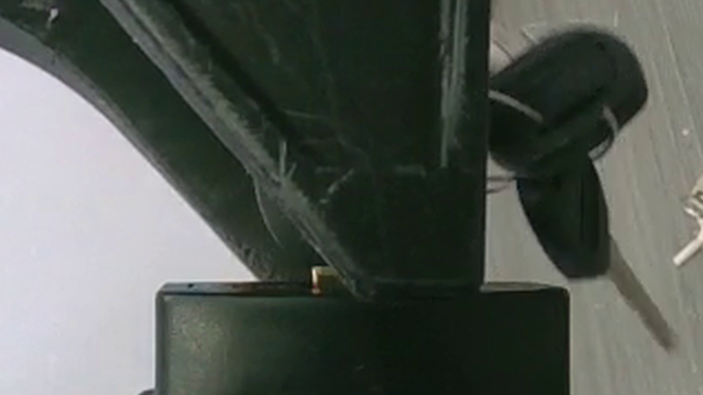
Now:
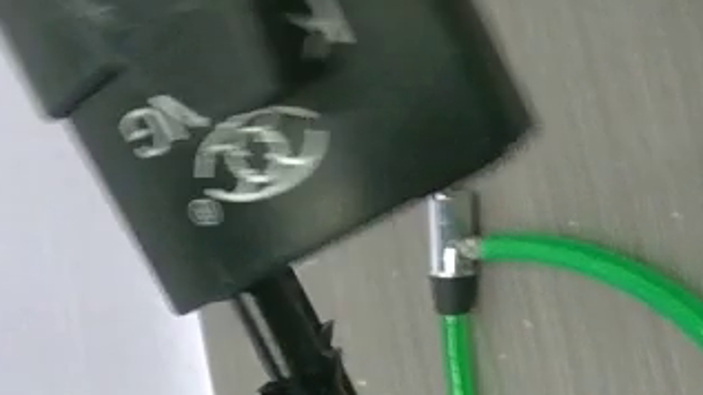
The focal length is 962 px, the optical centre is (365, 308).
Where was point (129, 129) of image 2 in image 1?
moved
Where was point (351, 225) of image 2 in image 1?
moved
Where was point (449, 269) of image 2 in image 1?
out of view
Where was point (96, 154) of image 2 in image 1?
moved
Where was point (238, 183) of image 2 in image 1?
moved
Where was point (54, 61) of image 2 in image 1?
moved
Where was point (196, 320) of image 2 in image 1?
out of view
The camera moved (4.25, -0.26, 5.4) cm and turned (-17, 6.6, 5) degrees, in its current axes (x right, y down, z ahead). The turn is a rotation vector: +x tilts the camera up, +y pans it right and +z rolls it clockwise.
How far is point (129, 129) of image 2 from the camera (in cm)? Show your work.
Match in image 1: it moved, so can't triangulate
Depth: about 11.7 cm
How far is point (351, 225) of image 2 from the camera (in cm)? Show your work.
Match in image 1: it moved, so can't triangulate
Depth: about 11.3 cm
